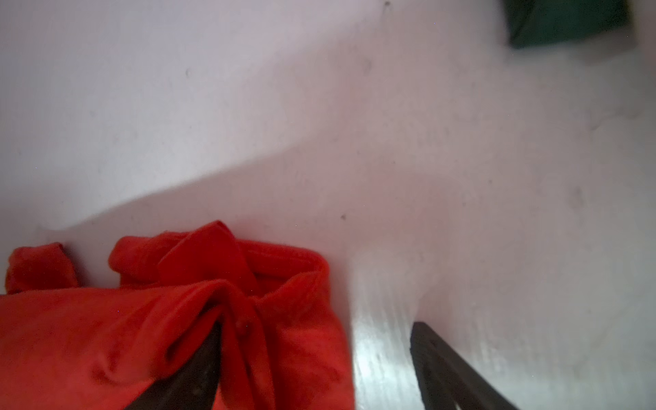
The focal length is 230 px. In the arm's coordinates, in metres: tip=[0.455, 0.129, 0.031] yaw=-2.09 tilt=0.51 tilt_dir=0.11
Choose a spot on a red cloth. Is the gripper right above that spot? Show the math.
Red cloth: pixel (278, 345)
Going straight down, the gripper lands at: (320, 323)
Error right in the image ~ -0.017 m
Error up in the image ~ -0.009 m
Image right, in the arm's axes = (cos(yaw), sin(yaw)) = (cos(-2.09), sin(-2.09)) = (-0.496, -0.868)
Image up, in the arm's axes = (-sin(yaw), cos(yaw)) = (0.868, -0.496)
Move = error right * image right + error up * image up = -0.017 * (-0.496, -0.868) + (-0.009) * (0.868, -0.496) = (0.001, 0.019) m
New position = tip + move = (0.455, 0.129) + (0.001, 0.019) = (0.456, 0.148) m
Length of the move = sqrt(0.001**2 + 0.019**2) = 0.019 m
Lined up (within 0.02 m)? 0.019 < 0.02, so yes
